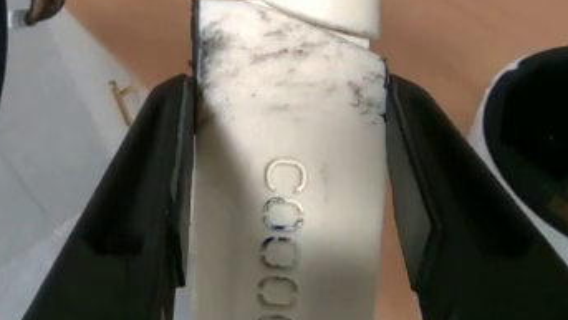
> Tell me the distance from the viewpoint to the spot at <489, 22>.
0.672 meters
> Give me the range from the camera to the spot at <134, 40>.
0.699 meters
> Distance from the spot at <32, 118> to the spot at <134, 40>?
0.545 meters
> What's the distance to the spot at <439, 42> from the camera position?
0.655 meters
> Which is at a greater distance from the camera, the spot at <557, 209> or the spot at <32, 118>?
The spot at <32, 118>
